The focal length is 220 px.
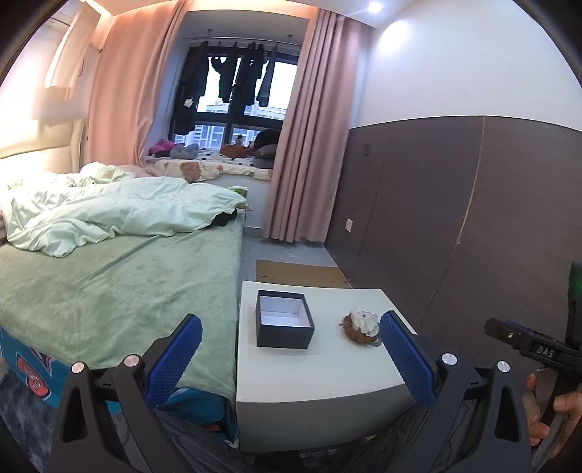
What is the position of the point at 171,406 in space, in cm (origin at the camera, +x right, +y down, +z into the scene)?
(-20.7, 27.2, 27.5)

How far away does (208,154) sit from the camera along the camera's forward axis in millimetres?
2250

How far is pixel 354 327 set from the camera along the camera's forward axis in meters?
0.458

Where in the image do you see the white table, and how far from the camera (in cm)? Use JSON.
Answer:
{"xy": [317, 375], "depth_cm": 36.0}

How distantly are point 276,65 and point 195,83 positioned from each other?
1138 millimetres

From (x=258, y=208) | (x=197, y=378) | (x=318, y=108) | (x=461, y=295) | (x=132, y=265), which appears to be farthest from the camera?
(x=258, y=208)

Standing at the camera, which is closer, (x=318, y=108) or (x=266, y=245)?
(x=318, y=108)

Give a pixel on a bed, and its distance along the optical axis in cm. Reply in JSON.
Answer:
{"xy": [109, 284], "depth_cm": 43.3}

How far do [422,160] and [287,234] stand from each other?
1343 mm

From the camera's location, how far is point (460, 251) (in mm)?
707

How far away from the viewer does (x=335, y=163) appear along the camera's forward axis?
187.2cm

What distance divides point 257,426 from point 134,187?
131.6 cm

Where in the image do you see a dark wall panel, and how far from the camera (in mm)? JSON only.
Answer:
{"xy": [455, 218], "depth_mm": 744}

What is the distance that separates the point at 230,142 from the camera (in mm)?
2585

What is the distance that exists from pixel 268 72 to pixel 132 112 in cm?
147.4

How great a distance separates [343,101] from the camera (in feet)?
5.323

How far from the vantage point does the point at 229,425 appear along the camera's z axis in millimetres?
318

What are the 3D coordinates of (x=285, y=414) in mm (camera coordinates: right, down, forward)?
(-11, 290, 315)

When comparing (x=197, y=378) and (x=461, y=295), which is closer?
(x=197, y=378)

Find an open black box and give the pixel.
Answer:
(284,320)

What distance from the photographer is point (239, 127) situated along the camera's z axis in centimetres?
253.3
